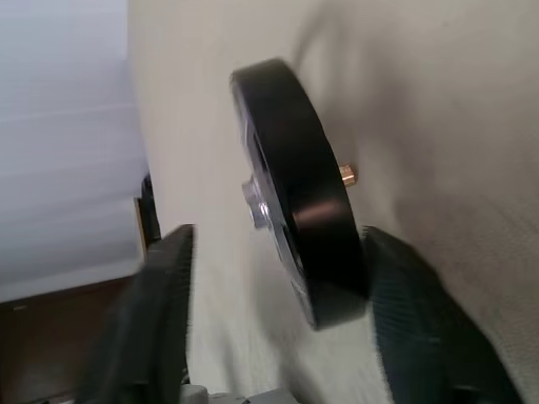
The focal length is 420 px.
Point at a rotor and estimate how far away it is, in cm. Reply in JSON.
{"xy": [301, 204], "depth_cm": 8.2}
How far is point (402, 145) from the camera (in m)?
0.099
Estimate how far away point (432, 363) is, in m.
0.065
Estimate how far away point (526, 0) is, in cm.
6.7
